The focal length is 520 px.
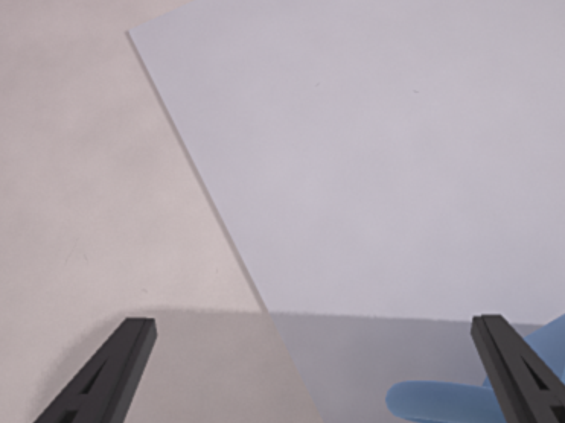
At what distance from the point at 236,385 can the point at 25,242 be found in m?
0.127

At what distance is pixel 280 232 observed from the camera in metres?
0.245

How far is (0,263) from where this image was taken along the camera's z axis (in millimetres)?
261

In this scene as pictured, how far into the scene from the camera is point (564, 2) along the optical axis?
0.897 feet

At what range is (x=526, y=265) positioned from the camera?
0.223m

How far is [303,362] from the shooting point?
221 mm

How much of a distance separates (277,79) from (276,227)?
0.279 ft

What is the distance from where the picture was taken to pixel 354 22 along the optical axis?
0.287 meters

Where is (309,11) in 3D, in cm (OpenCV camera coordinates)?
(1.6, -11.5, 29.5)

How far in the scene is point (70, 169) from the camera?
0.277 meters

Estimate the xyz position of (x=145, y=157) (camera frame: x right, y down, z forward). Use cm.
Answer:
(-7.0, -2.8, 27.4)

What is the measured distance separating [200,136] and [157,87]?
0.042 m

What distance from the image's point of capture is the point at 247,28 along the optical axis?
0.296m

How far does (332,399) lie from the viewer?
0.701ft

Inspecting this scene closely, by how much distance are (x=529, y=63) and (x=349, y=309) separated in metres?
0.160

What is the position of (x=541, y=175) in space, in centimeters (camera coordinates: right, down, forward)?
(12.2, -1.7, 23.7)

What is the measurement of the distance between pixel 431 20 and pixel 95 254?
0.214 metres
